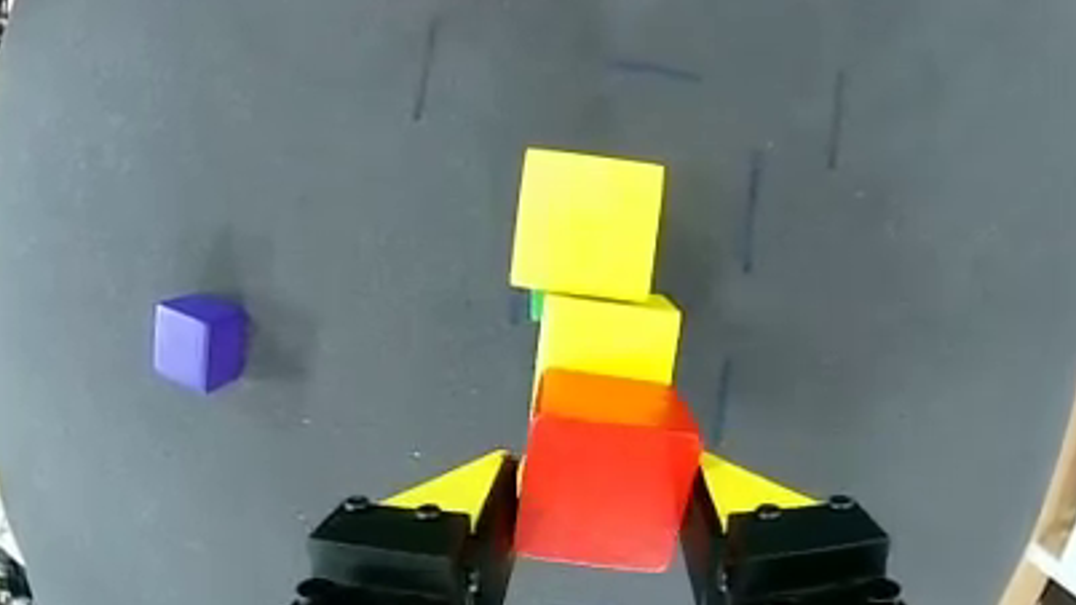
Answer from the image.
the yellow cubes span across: 3.0 centimeters
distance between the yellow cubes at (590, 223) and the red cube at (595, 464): 5.2 centimeters
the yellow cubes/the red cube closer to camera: The red cube
